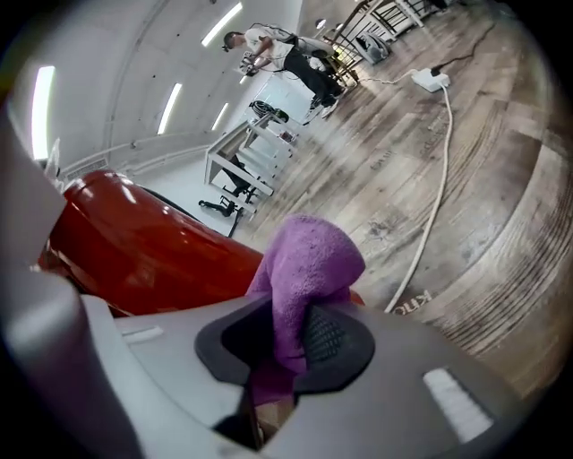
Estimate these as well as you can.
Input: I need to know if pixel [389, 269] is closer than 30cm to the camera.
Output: yes
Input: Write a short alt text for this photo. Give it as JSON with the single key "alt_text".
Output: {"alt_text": "A gripper holding a purple cloth in a room with a wood-look floor, with a person standing in the background"}
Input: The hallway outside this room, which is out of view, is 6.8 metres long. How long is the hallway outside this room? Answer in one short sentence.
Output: The hallway is 6.8 metres long.
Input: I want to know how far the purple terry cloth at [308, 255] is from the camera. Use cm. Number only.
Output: 9.0
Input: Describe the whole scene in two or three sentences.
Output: A gripper holds a purple cloth in front of a shiny red object, and the view is tilted. Behind it is a room with a wood-look floor, a white cable running across it, and bright strip lights overhead. A person in a light top and dark trousers stands in the background near some tables.
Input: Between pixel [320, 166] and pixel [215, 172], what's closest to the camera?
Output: pixel [320, 166]
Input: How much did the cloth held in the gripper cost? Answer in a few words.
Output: Can't tell from the photo.
